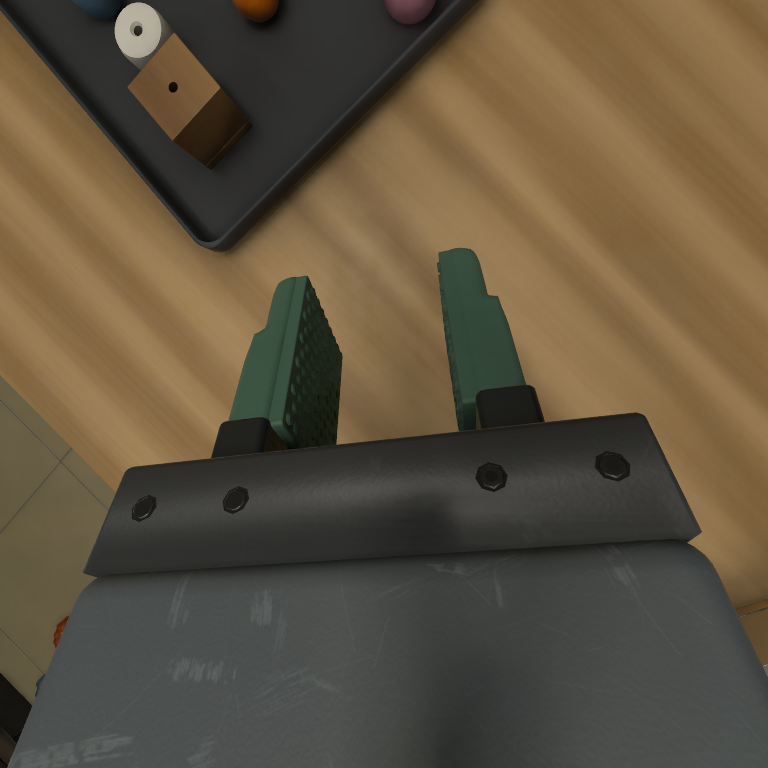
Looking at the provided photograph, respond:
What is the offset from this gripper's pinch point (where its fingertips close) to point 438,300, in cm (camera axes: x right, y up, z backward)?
(3.2, 2.5, -10.3)

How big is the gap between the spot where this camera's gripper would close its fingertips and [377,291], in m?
0.112

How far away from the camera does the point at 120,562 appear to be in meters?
0.066

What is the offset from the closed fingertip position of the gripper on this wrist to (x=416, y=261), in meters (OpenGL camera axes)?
(0.019, 0.048, -0.102)

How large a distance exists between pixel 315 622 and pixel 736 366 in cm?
26.2

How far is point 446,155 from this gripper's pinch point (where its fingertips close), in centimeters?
14.5

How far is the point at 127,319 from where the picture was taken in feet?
0.847

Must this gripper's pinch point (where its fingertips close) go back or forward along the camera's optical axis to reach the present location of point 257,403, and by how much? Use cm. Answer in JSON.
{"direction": "back", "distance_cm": 4.0}

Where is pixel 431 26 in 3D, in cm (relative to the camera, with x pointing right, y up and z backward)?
(2.4, 18.1, -20.1)

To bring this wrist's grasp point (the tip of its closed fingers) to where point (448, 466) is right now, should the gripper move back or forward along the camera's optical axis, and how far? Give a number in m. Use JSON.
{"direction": "back", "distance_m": 0.065}

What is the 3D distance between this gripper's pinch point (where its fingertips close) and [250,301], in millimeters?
146

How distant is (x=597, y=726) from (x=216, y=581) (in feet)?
0.170

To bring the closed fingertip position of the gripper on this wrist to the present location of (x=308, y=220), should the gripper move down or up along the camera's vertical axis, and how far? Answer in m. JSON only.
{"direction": "up", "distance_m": 0.074}

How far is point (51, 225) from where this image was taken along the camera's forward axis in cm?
25.8

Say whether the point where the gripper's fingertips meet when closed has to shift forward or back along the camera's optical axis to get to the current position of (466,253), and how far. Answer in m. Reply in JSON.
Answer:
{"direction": "back", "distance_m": 0.022}

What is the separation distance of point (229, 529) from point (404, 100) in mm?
245

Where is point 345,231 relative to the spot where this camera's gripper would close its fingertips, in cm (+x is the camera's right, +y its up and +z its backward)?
(-2.3, 6.7, -10.6)

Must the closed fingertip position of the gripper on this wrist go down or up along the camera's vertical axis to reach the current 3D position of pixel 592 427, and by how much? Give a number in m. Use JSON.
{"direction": "down", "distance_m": 0.031}

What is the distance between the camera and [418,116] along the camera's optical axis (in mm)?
223

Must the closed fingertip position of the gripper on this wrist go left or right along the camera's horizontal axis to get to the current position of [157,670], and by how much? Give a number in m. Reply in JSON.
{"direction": "left", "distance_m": 0.031}
